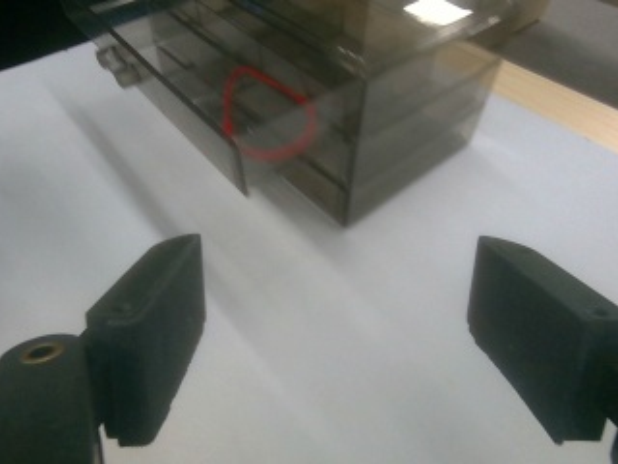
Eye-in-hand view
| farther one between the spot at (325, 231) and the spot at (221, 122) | spot at (221, 122) |
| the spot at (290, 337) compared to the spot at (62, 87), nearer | spot at (290, 337) |
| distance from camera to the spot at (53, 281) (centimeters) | 24.0 |
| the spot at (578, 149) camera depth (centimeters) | 32.4 |
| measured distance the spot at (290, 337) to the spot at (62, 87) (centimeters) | 30.2 |
